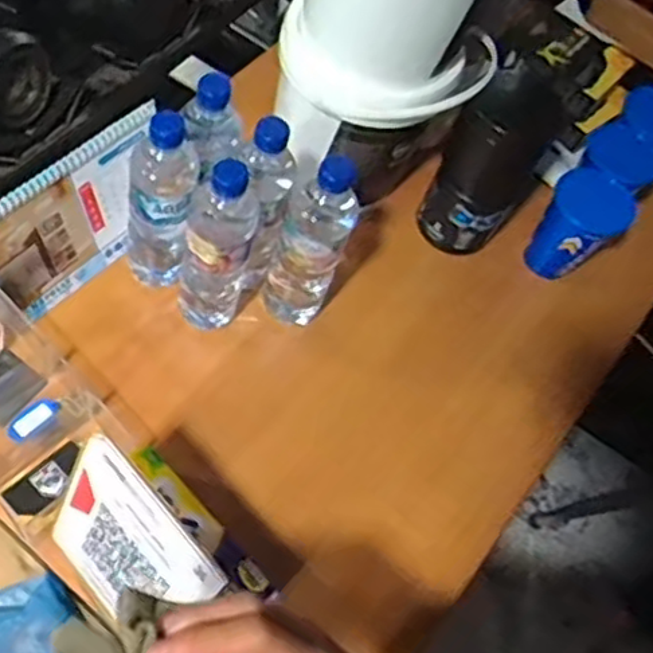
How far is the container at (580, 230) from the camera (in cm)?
92.4
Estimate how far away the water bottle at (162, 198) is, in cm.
79.4
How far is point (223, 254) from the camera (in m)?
0.74
